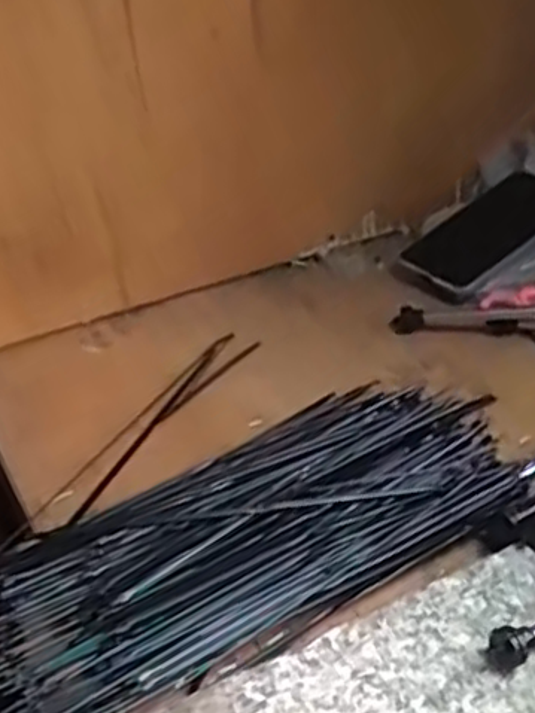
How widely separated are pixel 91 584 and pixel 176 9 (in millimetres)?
374

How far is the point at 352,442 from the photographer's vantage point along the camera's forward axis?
547 mm

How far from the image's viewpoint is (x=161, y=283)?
0.77 m

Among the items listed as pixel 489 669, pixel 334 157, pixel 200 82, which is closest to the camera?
pixel 489 669

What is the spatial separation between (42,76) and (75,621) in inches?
14.03

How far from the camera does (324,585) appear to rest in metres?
0.47

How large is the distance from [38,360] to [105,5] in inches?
9.86

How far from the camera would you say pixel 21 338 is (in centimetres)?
71.2

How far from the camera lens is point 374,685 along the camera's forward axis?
0.42m

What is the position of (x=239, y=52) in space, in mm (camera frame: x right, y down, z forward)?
(-20, -214, 672)

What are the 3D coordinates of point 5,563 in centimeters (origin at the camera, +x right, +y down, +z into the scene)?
(-14.3, 11.3, 49.1)

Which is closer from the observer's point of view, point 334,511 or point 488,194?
point 334,511

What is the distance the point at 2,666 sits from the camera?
433 mm

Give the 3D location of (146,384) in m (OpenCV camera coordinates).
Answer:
(-0.085, 0.021, 0.650)

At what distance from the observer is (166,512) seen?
1.680 feet

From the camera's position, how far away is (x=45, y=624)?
0.46 meters

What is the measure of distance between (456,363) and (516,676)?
0.29 meters

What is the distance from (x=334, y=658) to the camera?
432 mm

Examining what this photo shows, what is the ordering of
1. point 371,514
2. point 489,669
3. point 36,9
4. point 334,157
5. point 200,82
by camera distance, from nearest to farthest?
point 489,669, point 371,514, point 36,9, point 200,82, point 334,157

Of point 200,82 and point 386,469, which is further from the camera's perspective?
point 200,82

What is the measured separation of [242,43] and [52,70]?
5.40 inches

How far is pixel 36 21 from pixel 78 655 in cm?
38.6

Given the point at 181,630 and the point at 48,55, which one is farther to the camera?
the point at 48,55
